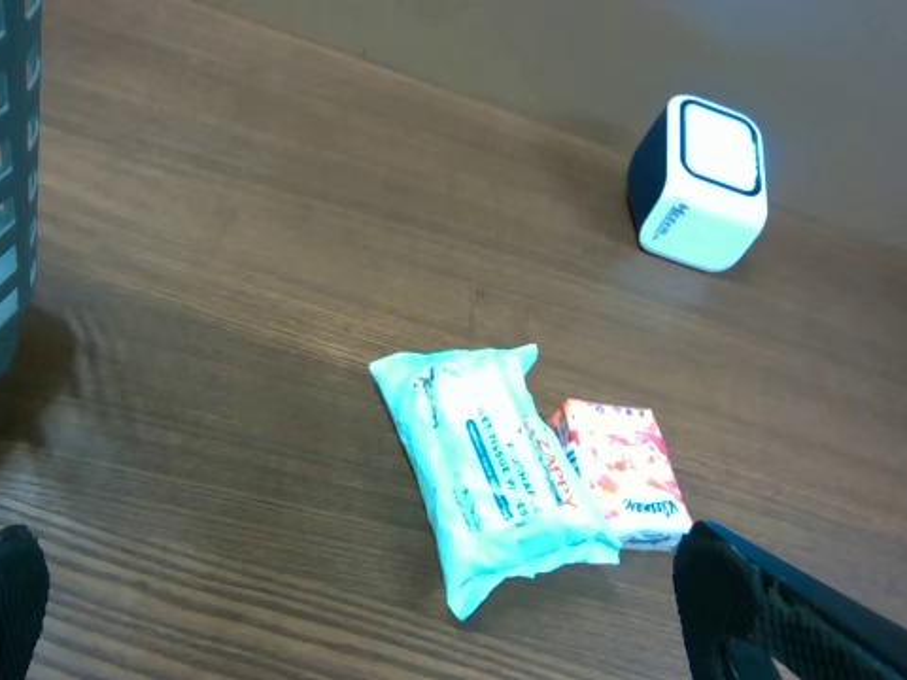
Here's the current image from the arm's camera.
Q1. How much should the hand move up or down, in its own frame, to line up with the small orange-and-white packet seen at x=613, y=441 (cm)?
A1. down: 11.3

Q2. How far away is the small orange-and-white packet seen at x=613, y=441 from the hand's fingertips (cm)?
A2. 25.6

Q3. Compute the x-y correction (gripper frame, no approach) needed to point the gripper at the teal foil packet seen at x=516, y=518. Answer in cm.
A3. right: 6.5; down: 10.9

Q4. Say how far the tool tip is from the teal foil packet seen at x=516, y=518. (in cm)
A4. 18.1

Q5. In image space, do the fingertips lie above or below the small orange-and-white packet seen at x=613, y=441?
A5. below

